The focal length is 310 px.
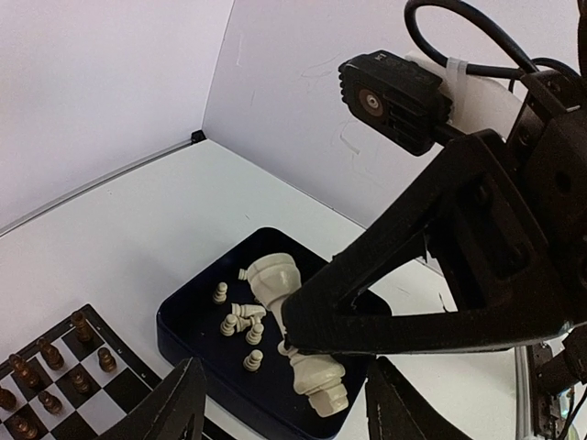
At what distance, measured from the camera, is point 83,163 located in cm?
40.6

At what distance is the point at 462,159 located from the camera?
82mm

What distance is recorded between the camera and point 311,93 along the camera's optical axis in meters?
0.510

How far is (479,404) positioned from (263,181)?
492 millimetres

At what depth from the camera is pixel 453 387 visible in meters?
0.322

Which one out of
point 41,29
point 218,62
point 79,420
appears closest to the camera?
point 79,420

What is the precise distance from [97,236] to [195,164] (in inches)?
9.20

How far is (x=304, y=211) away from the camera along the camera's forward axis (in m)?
0.519

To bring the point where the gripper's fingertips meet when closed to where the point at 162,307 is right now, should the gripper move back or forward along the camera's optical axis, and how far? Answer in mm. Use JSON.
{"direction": "forward", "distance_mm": 152}

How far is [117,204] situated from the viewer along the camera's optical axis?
394 mm

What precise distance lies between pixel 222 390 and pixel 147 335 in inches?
4.00

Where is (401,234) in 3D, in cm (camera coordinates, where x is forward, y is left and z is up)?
(8.4, -3.3, -0.5)

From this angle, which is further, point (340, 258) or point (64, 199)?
point (64, 199)

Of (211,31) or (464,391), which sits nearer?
(464,391)

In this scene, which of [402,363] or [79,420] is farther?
[402,363]

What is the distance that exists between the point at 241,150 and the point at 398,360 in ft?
1.555

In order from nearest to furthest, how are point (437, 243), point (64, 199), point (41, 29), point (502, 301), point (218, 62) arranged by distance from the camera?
point (502, 301)
point (437, 243)
point (41, 29)
point (64, 199)
point (218, 62)

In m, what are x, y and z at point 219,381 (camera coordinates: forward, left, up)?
(0.217, 0.051, -0.130)

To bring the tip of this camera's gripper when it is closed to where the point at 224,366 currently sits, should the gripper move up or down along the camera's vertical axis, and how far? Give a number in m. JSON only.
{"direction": "down", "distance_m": 0.093}

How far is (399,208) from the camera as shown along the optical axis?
0.087 metres

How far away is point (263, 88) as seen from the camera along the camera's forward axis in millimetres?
543

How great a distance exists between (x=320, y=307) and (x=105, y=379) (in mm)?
235

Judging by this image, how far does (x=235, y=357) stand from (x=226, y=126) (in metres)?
0.464

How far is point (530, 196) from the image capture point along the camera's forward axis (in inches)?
2.78

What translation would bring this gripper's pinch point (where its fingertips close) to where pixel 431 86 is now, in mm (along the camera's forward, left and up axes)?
(20, -61, 106)

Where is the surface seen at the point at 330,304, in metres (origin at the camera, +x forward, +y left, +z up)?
(0.085, -0.013, -0.025)

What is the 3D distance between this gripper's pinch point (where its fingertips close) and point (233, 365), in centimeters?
21.4
